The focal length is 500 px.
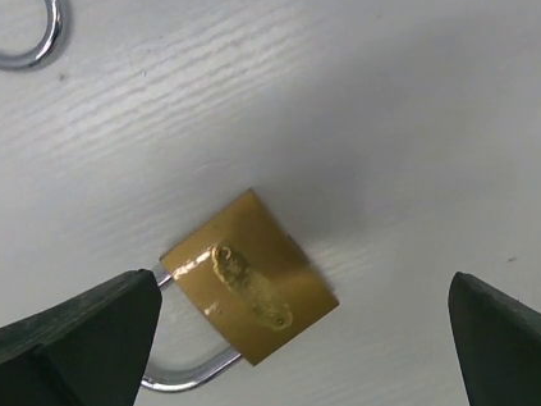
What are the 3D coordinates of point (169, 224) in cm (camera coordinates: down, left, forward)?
(1.0, 4.5, 22.9)

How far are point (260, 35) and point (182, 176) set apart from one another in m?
0.07

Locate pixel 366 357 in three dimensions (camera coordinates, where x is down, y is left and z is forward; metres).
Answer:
(0.077, -0.048, 0.244)

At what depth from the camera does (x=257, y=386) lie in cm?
24.5

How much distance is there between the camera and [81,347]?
108mm

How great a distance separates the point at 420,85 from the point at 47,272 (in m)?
0.19

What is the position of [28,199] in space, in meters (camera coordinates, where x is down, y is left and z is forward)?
(-0.001, 0.104, 0.226)

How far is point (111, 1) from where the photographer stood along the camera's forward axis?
0.21 meters

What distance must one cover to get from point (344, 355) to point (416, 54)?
5.72 inches

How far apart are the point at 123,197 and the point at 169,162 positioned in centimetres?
2.6

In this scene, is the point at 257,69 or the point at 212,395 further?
the point at 212,395

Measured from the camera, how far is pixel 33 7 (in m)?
0.21

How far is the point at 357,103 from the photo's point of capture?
0.22 metres

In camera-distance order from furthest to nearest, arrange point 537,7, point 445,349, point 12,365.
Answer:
point 445,349
point 537,7
point 12,365

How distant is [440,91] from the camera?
0.22 m

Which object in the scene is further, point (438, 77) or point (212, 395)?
point (212, 395)

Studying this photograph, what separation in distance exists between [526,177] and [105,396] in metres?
0.20

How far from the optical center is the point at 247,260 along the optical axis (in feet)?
0.71

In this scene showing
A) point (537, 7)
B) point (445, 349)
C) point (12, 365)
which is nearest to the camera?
point (12, 365)

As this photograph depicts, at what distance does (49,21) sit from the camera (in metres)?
0.21

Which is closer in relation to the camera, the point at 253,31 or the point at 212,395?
the point at 253,31

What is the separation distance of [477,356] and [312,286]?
0.11 m

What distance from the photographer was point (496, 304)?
108 mm
